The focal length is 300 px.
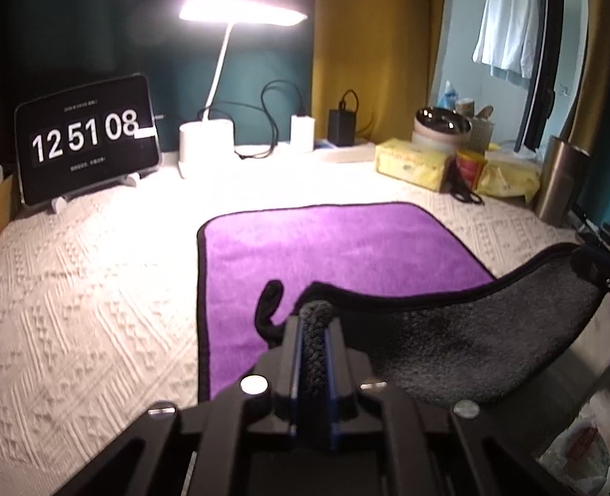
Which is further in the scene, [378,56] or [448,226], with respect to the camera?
[378,56]

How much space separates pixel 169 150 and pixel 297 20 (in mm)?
344

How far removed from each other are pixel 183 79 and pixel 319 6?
28.1 cm

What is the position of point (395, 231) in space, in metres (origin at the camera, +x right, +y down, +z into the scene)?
(0.107, -0.019, 0.345)

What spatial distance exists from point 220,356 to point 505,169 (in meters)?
0.533

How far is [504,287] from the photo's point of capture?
16.2cm

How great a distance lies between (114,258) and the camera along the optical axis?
271 mm

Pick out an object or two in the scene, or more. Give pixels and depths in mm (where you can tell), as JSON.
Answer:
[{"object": "yellow tissue pack", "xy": [410, 163], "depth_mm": 463}, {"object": "lit desk lamp", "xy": [234, 19], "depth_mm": 294}, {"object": "towel", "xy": [341, 244], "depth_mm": 318}, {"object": "grey underside", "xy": [468, 337]}, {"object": "white patterned tablecloth", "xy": [67, 279], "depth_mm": 235}, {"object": "tablet clock", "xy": [87, 137], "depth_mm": 360}]

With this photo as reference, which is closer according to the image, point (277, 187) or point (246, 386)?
point (246, 386)

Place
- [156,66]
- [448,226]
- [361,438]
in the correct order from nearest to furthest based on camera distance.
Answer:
[361,438] < [448,226] < [156,66]

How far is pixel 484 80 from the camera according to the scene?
1.932m

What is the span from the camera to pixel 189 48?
15.95 inches

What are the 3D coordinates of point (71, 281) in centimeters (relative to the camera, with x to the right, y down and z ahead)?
(-23.7, 3.3, 23.4)

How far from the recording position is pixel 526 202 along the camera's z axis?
0.466 metres

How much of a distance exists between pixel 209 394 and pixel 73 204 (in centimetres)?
37.8

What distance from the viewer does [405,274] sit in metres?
0.282

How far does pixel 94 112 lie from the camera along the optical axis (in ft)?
1.188

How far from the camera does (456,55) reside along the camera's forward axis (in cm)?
183.5
